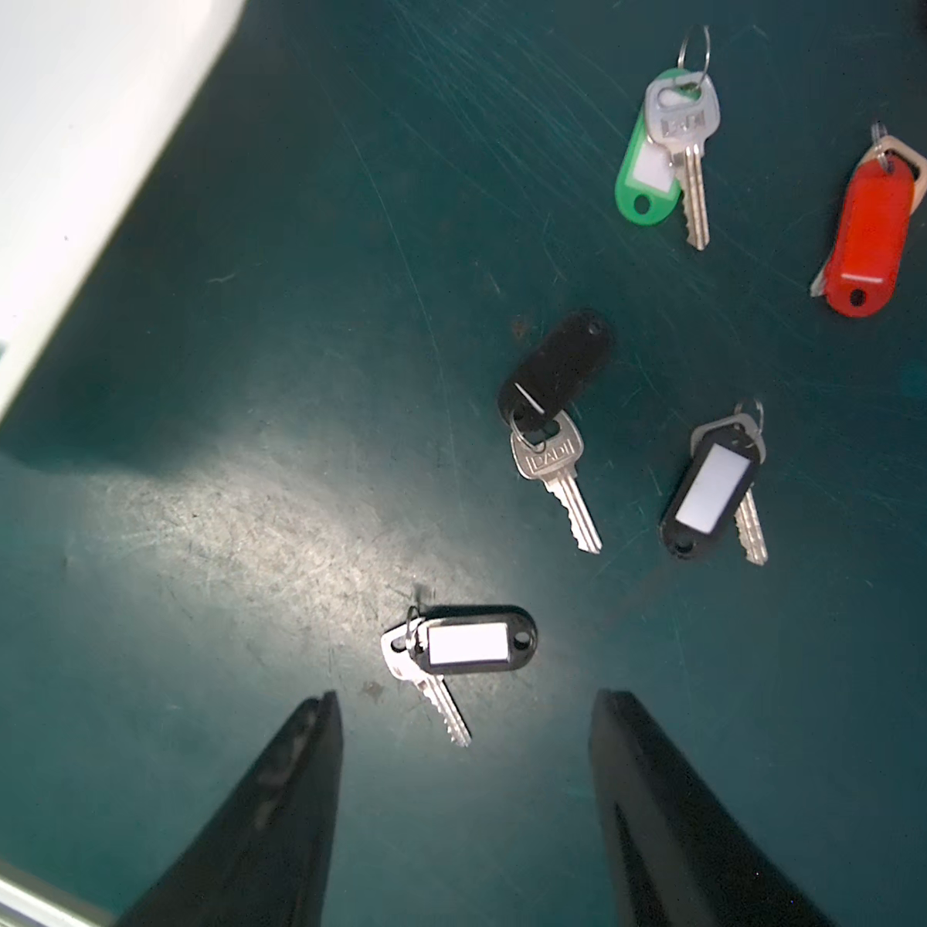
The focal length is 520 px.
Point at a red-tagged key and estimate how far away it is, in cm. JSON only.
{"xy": [870, 232], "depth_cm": 17.6}
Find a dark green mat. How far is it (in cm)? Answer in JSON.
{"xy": [198, 522], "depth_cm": 20.2}
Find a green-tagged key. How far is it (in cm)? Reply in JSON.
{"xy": [658, 157], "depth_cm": 18.1}
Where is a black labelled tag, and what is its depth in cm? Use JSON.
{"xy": [469, 646], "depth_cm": 20.0}
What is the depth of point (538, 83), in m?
0.182
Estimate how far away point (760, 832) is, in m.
0.205
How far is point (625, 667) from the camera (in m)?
0.202
